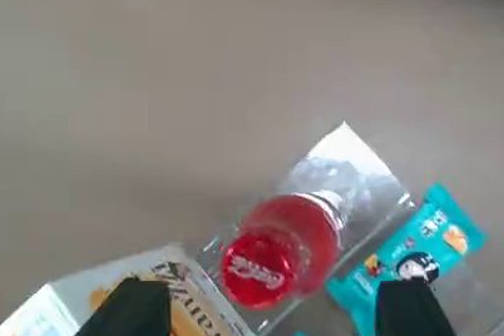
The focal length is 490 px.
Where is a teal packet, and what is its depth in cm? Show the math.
Pixel: (438, 236)
Edge pixels: (346, 310), (463, 211)
Apparent size = √((463 − 346)² + (310 − 211)²) = 153 px
Actual size ≈ 11.9 cm
Depth = focal length × actual size ÷ apparent size = 490 × 11.9 ÷ 153 = 38.1 cm
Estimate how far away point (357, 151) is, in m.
0.36
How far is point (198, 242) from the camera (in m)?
0.51
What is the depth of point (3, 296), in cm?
52.9
